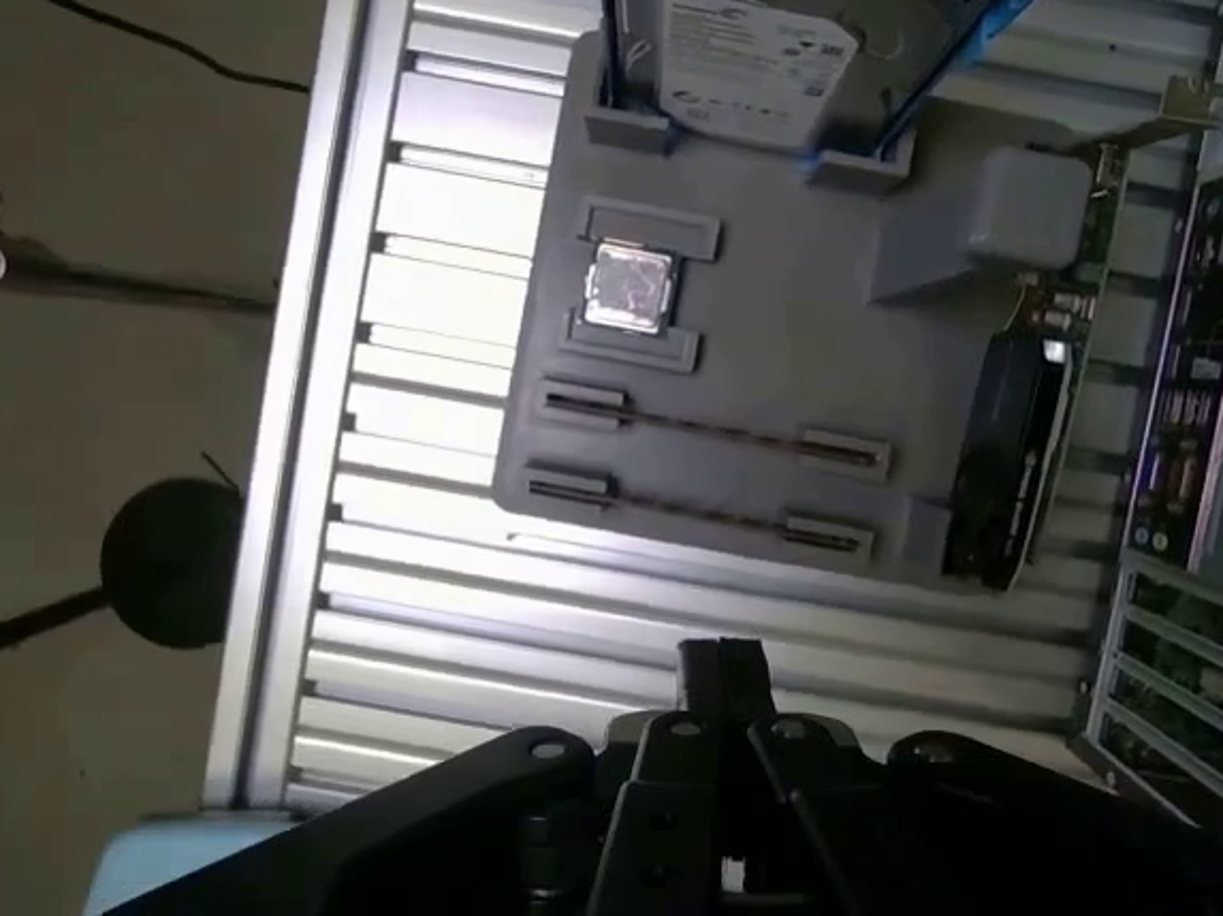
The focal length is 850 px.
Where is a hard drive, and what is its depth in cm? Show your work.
Position in the image: (788, 30)
Edges: (620, 22), (978, 22)
Apparent size = 978 − 620 = 358 px
Real size ≈ 10.5 cm
Distance = focal length × real size ÷ apparent size = 850 × 10.5 ÷ 358 = 24.9 cm
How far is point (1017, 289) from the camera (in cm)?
34.6
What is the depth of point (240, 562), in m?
0.364
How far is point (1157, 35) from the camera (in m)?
0.360
